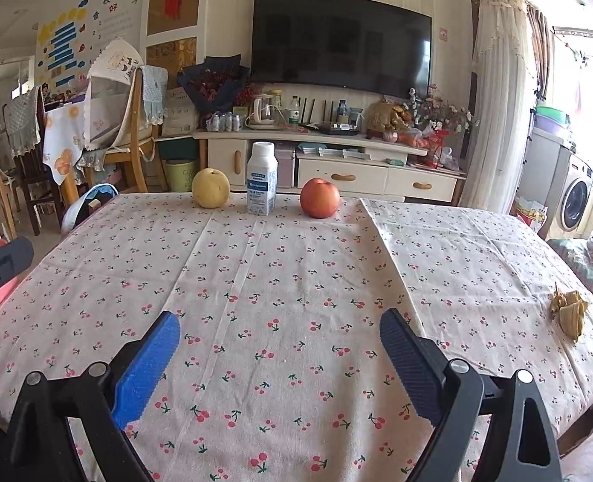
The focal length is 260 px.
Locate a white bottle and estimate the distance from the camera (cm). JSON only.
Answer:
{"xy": [262, 178], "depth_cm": 46.4}

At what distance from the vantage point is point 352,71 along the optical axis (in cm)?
144.0

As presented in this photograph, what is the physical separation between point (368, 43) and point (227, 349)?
1862 mm

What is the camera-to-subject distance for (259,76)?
145.2cm

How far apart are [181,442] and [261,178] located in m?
0.420

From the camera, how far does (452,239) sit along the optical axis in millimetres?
472

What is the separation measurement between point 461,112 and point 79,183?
260.5 cm

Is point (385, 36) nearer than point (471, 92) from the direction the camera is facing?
Yes

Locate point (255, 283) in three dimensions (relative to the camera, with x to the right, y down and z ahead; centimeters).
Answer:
(-5.3, 5.5, 33.4)

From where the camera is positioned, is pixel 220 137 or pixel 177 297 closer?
pixel 177 297

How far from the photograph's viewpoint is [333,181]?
1553mm

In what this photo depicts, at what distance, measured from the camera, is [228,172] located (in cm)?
153.7

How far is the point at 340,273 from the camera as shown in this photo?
1.188 ft

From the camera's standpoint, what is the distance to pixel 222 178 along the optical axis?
19.74 inches

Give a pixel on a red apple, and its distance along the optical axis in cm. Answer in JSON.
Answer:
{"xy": [320, 197], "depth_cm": 48.2}

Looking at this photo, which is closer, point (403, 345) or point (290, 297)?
point (403, 345)

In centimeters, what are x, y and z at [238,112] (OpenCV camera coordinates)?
(-35.8, -81.4, 149.2)

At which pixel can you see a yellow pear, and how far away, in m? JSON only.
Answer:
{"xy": [210, 188], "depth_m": 0.485}

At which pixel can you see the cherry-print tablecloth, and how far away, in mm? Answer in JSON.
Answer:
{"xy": [280, 283], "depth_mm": 338}

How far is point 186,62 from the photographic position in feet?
4.580

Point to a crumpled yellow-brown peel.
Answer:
[569,308]

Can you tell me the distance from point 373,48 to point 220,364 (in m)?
1.879
